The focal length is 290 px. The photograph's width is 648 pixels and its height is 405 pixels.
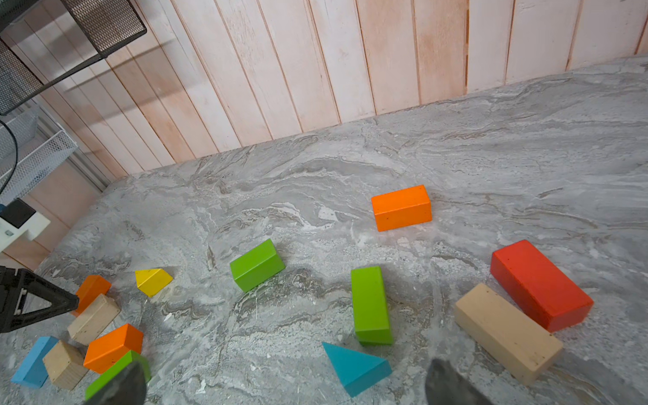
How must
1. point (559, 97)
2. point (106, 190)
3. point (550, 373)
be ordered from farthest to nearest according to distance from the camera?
point (106, 190) > point (559, 97) > point (550, 373)

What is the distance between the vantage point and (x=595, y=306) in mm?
244

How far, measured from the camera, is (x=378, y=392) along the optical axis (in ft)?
0.792

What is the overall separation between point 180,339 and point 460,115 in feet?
1.600

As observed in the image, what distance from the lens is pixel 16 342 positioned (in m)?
0.431

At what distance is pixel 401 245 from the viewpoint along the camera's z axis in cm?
33.4

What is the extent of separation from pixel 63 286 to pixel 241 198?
401 mm

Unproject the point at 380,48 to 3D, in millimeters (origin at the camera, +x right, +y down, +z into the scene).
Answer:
(83, -221, 467)

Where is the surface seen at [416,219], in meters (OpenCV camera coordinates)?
(0.102, 0.018, 0.340)

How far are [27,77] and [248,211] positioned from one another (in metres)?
0.603

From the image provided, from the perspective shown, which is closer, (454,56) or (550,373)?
(550,373)

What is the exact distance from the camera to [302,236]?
392 mm

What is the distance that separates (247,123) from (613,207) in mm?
549

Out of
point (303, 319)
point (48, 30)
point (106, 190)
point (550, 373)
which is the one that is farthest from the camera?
point (106, 190)

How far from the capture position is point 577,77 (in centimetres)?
43.1

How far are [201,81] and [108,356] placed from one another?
0.474 metres

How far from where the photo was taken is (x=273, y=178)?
51.1cm

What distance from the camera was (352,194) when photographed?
0.418 m

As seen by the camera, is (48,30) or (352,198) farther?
(48,30)

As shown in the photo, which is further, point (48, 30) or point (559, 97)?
point (48, 30)

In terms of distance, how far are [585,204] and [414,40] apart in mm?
292

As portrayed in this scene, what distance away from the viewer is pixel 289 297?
0.331 m

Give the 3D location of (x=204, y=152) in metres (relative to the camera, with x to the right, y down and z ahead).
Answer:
(-0.296, -0.114, 0.675)
